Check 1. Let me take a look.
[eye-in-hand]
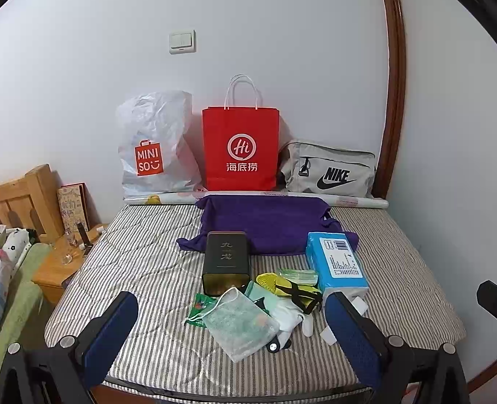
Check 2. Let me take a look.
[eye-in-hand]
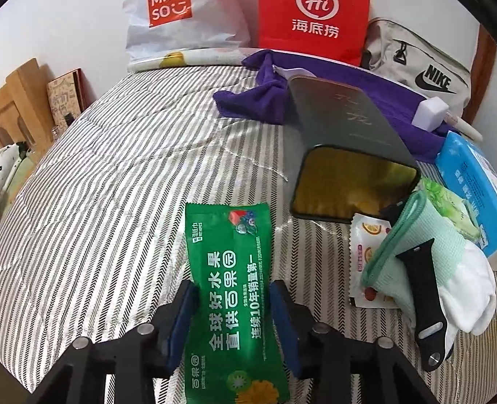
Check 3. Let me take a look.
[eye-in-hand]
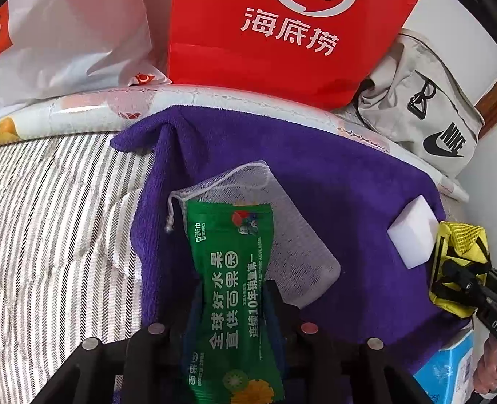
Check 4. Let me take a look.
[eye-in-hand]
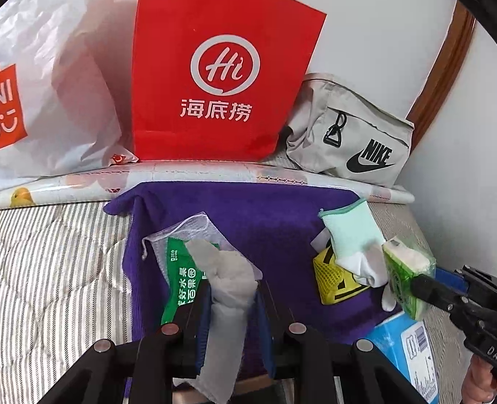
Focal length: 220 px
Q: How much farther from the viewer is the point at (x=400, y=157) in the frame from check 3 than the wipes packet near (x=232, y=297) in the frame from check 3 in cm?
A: approximately 11.5 cm
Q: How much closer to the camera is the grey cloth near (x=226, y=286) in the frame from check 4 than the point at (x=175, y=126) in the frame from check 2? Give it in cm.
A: 12.2 cm
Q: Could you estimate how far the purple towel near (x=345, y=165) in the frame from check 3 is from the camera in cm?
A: approximately 20.1 cm
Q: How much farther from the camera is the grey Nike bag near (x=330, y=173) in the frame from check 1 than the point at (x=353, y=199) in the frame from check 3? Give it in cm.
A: 49.4 cm
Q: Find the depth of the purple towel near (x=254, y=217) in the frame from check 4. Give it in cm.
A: approximately 28.9 cm
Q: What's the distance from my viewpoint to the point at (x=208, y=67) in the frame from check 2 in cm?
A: approximately 36.8 cm
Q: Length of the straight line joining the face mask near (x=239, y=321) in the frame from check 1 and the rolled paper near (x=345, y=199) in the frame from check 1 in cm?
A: approximately 54.3 cm
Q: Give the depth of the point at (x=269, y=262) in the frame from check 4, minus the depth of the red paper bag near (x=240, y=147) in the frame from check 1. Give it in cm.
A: -42.3 cm
